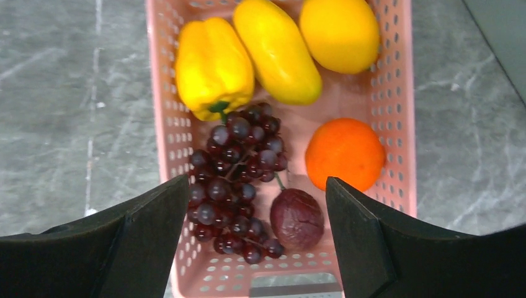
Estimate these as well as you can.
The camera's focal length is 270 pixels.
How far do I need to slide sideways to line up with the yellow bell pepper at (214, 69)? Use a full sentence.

The lateral shift required before the jaws line up with the yellow bell pepper at (214, 69) is 0.04 m to the left.

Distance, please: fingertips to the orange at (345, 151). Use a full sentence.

Distance from the claw tips to the orange at (345, 151) is estimated at 0.11 m.

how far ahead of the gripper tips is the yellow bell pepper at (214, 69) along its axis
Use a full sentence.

The forward offset of the yellow bell pepper at (214, 69) from the gripper's fingertips along the approach axis is 0.12 m.

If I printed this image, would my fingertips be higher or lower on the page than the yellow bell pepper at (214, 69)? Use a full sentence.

In the image, the fingertips appear lower than the yellow bell pepper at (214, 69).

